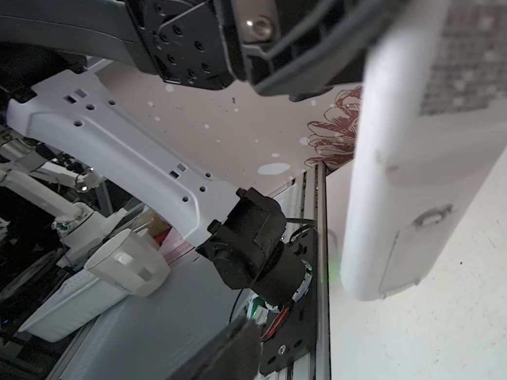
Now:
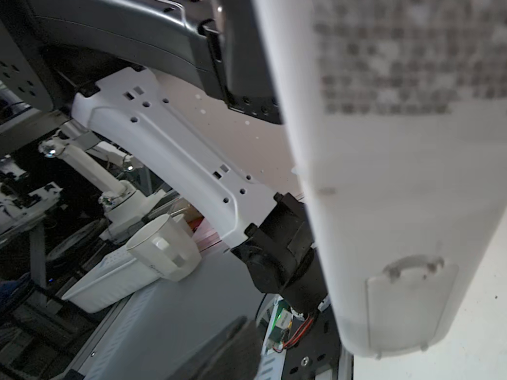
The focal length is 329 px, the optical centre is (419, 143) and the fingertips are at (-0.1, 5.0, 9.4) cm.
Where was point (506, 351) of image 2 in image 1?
[471, 308]
